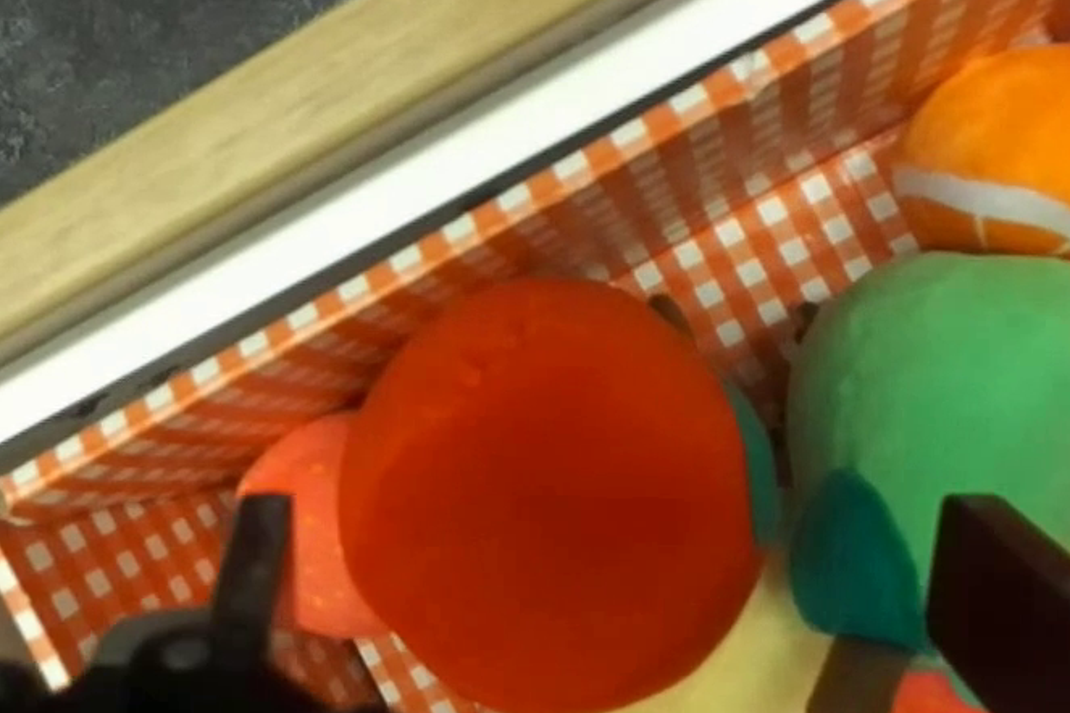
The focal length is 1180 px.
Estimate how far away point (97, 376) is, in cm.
21.7
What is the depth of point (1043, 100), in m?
0.215
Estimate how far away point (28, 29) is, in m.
1.105
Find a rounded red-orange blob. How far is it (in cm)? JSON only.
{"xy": [543, 481], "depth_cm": 20.0}
